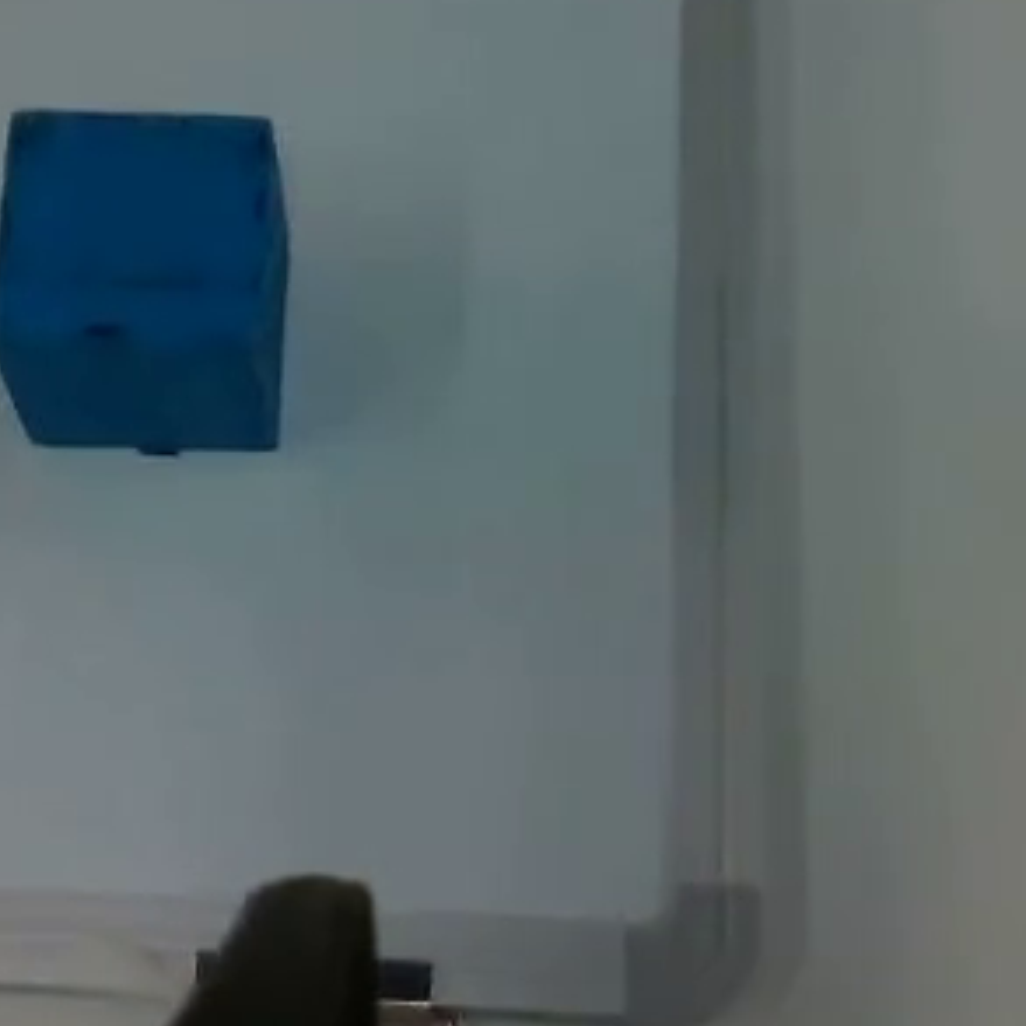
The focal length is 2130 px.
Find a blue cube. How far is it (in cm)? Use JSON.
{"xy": [138, 292], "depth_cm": 38.3}
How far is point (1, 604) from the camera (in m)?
0.415
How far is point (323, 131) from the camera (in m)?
0.462
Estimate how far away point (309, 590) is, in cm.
41.5
